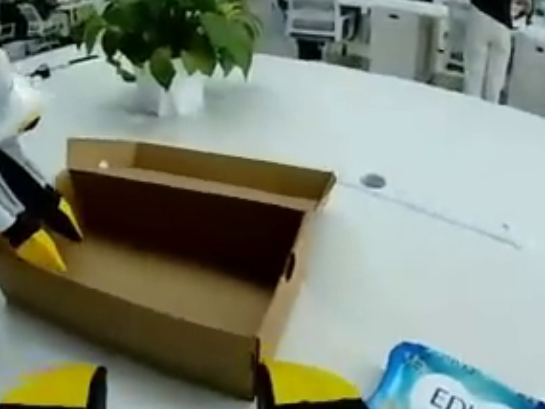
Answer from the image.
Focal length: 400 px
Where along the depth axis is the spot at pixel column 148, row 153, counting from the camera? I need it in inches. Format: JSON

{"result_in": 22.4}

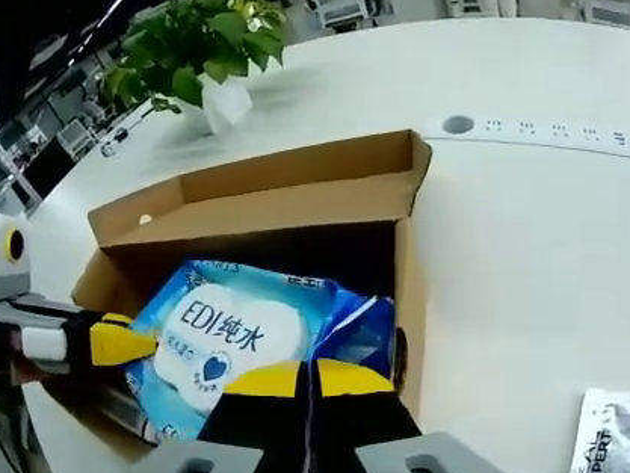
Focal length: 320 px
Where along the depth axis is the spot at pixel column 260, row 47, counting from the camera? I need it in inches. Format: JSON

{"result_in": 18.7}

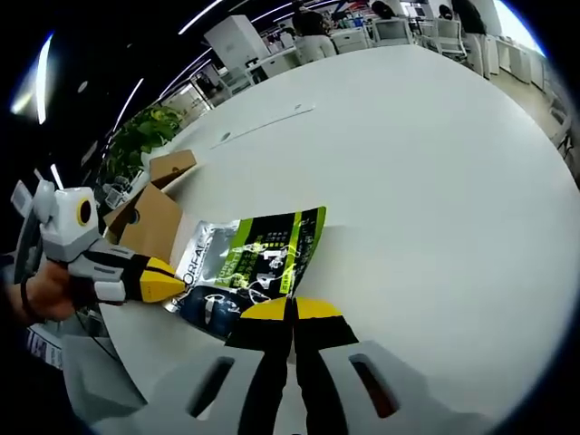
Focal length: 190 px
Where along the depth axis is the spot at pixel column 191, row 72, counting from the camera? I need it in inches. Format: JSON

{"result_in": 162.1}

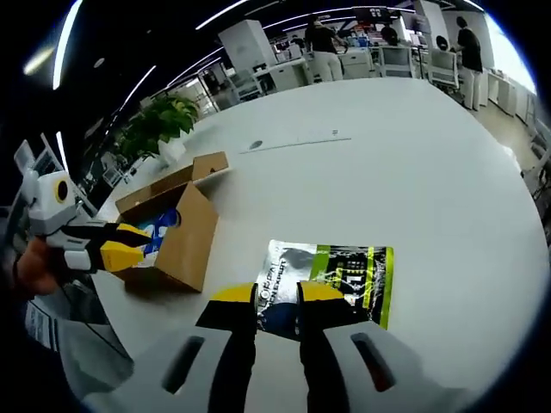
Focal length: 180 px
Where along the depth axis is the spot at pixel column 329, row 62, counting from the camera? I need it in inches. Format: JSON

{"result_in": 71.3}

